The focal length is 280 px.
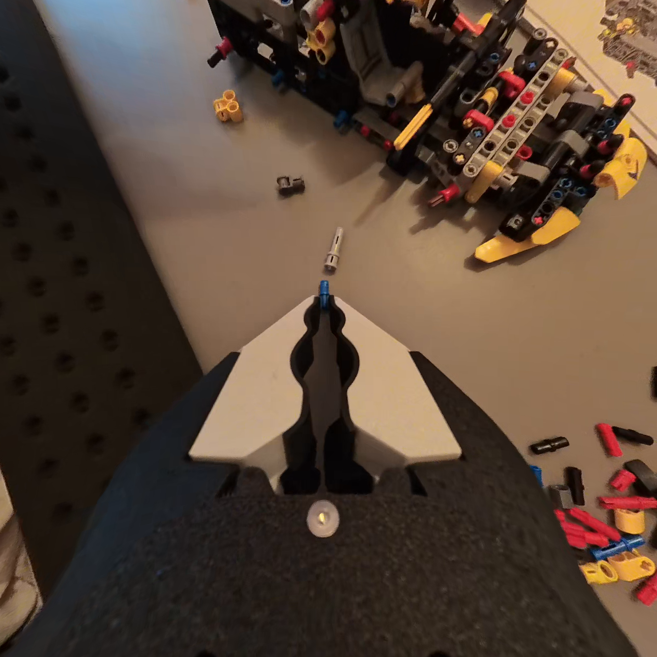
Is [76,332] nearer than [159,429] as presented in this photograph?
No

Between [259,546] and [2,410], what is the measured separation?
169 millimetres

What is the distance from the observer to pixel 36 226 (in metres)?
0.15

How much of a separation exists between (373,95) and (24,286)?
209 millimetres

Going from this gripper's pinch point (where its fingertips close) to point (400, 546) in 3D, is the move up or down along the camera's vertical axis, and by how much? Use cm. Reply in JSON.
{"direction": "down", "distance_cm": 5.2}

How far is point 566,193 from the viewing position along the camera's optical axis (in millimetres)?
133

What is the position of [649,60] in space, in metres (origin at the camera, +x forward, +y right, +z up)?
(0.163, 0.190, 0.159)

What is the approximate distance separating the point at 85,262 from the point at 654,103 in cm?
33.0

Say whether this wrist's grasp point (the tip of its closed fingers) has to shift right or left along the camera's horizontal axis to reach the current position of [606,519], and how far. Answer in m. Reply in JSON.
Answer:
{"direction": "right", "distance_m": 0.136}

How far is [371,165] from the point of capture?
0.17 meters

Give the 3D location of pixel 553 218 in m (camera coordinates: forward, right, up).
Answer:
(0.139, 0.113, 0.055)

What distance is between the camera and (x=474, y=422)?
0.07 meters

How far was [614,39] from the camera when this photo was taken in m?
0.17

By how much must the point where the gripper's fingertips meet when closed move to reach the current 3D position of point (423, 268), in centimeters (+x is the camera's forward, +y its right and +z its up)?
(0.3, 5.4, 1.9)

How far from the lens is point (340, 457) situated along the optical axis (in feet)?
0.47

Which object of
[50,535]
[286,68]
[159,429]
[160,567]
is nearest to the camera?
[160,567]

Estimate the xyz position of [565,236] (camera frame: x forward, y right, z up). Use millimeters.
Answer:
(154, 133, 52)

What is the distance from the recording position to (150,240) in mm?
164

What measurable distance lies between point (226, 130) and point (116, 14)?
121 mm

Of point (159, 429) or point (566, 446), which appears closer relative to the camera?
point (159, 429)

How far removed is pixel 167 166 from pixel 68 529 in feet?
0.64

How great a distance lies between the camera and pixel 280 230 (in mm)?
162

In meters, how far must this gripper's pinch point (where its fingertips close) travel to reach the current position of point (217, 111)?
0.13

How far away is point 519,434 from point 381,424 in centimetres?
11.3

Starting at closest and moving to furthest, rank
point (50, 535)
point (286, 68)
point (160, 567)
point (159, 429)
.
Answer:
point (160, 567), point (159, 429), point (50, 535), point (286, 68)

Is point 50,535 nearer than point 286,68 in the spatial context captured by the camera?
Yes

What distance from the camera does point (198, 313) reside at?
156mm
